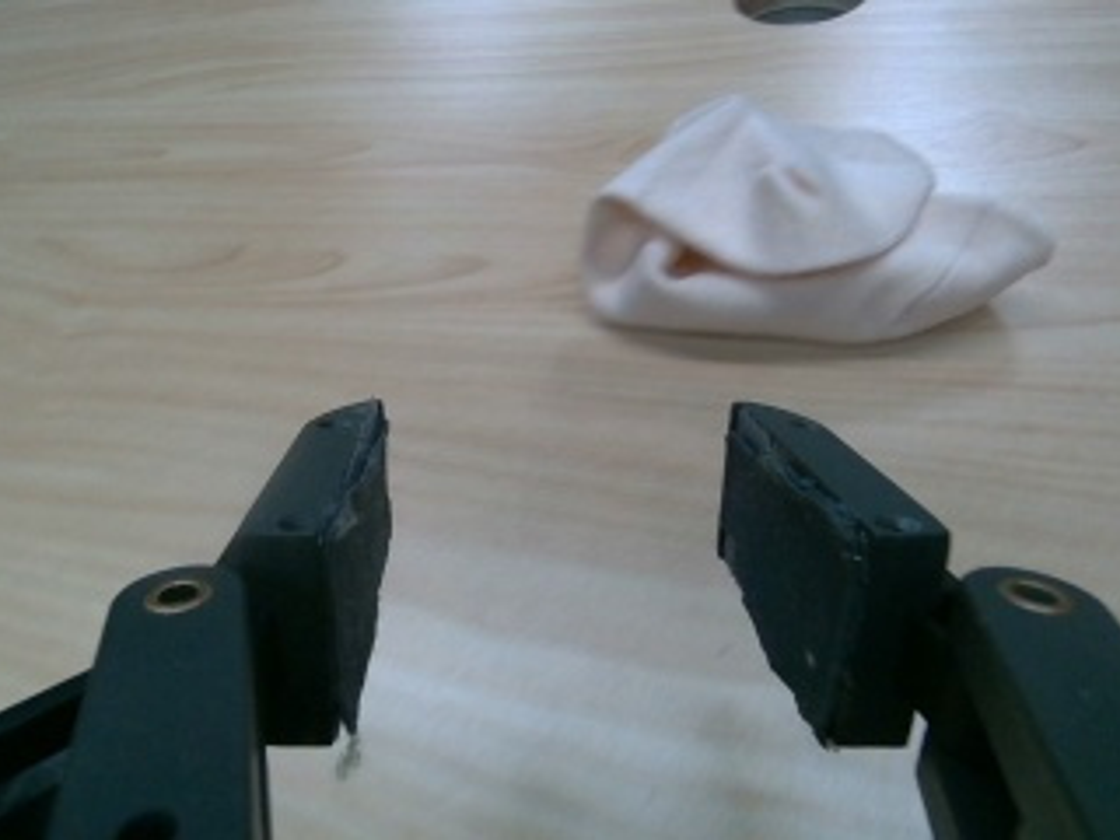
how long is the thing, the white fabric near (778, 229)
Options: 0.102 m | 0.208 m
0.102 m

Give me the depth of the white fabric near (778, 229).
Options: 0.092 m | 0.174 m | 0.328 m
0.174 m

